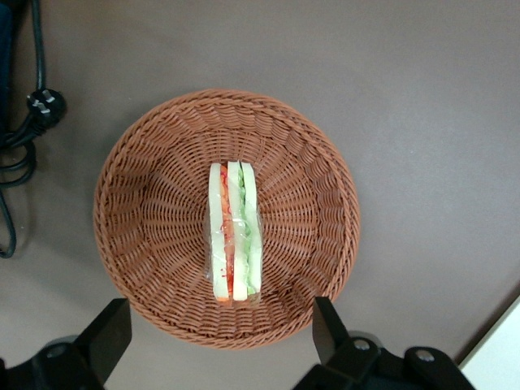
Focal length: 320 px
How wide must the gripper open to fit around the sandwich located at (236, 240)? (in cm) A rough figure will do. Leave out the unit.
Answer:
5
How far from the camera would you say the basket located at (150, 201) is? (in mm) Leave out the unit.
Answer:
386
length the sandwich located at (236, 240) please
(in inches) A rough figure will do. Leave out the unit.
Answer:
6
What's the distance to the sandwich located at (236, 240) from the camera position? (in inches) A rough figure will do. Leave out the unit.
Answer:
12
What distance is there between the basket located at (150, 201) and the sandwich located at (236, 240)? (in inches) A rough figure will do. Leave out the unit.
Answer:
6
